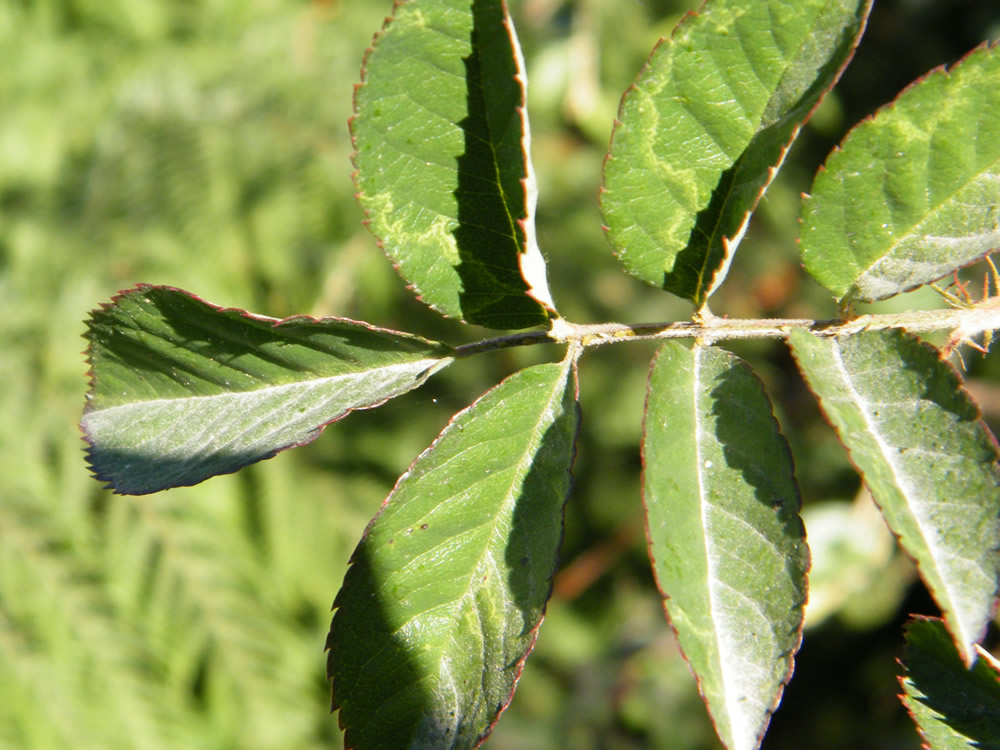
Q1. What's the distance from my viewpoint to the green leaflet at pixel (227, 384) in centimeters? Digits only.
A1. 9.3

